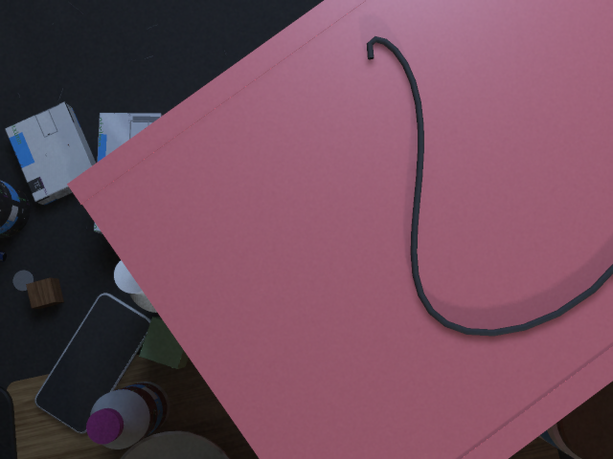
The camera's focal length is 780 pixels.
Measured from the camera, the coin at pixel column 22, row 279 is 33.8 in away.
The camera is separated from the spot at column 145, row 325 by 33.0 in.
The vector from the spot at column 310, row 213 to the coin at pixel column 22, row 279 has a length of 21.2 in.
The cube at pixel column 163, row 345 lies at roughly 31.6 in from the camera.
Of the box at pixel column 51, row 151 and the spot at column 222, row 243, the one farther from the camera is the box at pixel column 51, row 151.
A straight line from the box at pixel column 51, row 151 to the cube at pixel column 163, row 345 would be 9.7 in long.
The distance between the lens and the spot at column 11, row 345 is 33.5 in.
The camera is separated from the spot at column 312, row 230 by 16.7 in.
